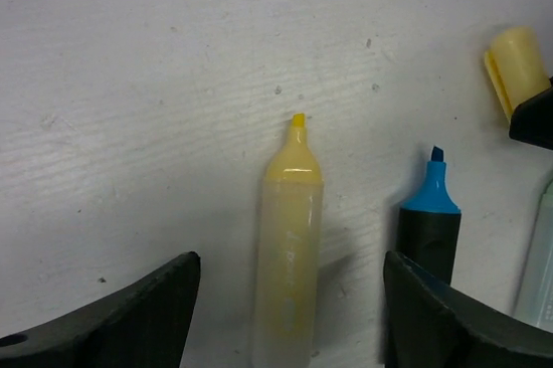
<question>Splitting the photo into two halves along a vertical line through the gripper, is the blue cap located at (430, 199) found in the left or right part?</question>
<answer>Right</answer>
<question>In the camera image, which side of the blue cap located at (430, 199), left or right, is the one nearer the gripper?</question>
<answer>Left</answer>
